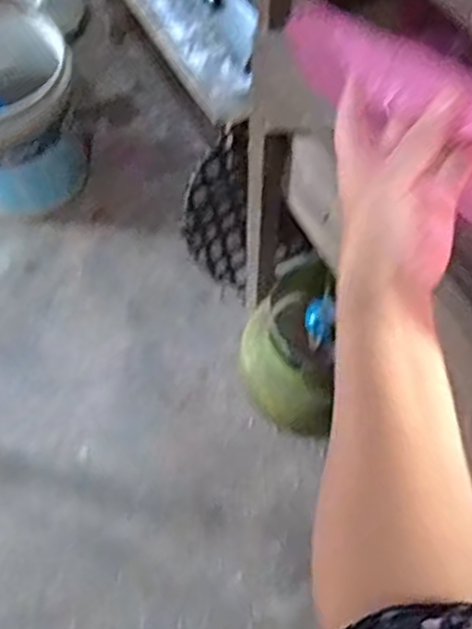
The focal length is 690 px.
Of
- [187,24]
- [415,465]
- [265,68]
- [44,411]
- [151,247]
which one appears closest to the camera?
[415,465]

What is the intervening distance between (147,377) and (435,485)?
107.1 centimetres

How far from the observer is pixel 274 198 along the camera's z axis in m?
1.02

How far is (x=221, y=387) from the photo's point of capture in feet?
4.54

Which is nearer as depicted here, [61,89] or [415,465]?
[415,465]

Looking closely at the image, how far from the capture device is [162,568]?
4.047 ft

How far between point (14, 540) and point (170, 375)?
1.339 feet

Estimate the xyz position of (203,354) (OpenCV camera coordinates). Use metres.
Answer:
(-0.067, 0.078, 1.408)

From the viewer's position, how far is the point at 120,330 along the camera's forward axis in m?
1.43

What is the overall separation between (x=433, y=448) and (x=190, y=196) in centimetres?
98.4

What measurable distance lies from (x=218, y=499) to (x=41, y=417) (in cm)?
37.4

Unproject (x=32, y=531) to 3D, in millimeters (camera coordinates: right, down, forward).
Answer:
(-368, 387, 1275)

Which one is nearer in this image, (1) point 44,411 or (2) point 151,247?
(1) point 44,411

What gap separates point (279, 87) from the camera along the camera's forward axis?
0.79m

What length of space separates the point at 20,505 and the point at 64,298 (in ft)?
1.36

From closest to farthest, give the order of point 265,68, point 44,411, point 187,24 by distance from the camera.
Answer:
point 265,68 → point 187,24 → point 44,411

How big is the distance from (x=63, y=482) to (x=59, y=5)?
1.19m

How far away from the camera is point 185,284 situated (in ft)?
4.82

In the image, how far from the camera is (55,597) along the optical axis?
123.1 cm

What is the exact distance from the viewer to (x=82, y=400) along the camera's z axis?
4.488 feet

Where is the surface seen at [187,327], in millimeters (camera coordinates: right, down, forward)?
(-102, 25, 1430)

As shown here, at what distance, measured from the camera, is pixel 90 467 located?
1309 mm

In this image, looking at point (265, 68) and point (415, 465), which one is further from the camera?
point (265, 68)
